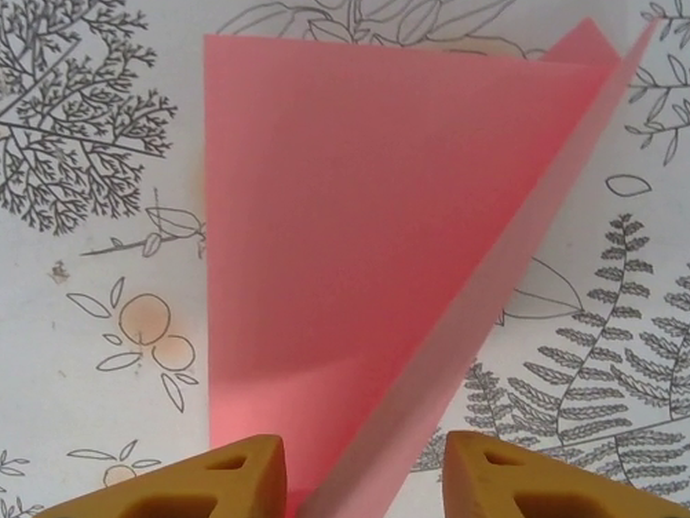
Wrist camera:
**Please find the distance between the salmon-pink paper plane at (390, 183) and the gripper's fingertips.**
54 millimeters

